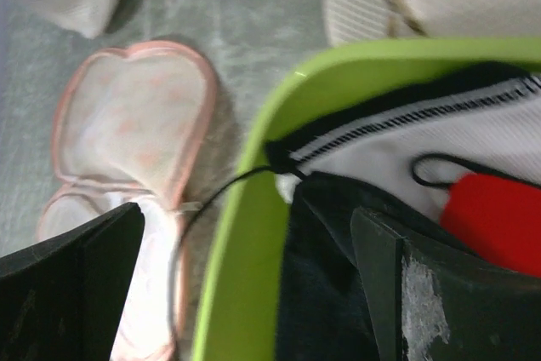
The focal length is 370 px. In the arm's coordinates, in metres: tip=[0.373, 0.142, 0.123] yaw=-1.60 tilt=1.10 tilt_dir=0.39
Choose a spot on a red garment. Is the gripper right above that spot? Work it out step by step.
Red garment: at (523, 227)
Spot straight below the gripper: (300, 209)
Error right in the picture ≈ 0.089 m
Error up in the picture ≈ -0.004 m
Picture right, in the arm's axes = (cos(yaw), sin(yaw)) = (cos(-1.60), sin(-1.60)) = (-0.029, -1.000)
Picture up, in the arm's axes = (-sin(yaw), cos(yaw)) = (1.000, -0.029)
Move = error right * picture right + error up * picture up = 0.089 * (-0.029, -1.000) + (-0.004) * (1.000, -0.029) = (-0.007, -0.089) m
Goal = tip + move = (0.373, 0.142) + (-0.007, -0.089) = (0.366, 0.053) m
Distance to move = sqrt((-0.007)^2 + (-0.089)^2) = 0.089 m
Lined up (within 0.02 m)? 0.089 >= 0.02, so no
